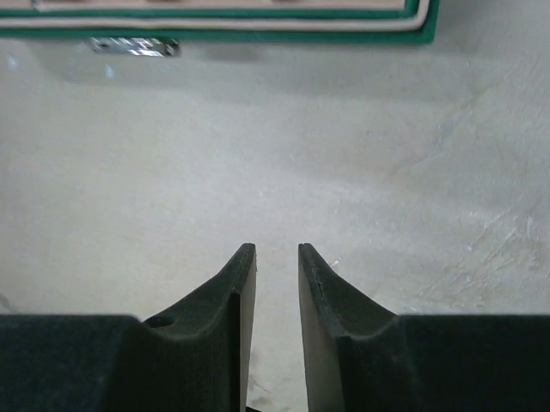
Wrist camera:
The green jewelry box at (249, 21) lies ahead of the gripper tips, along the gripper axis, by 4.7 centimetres.
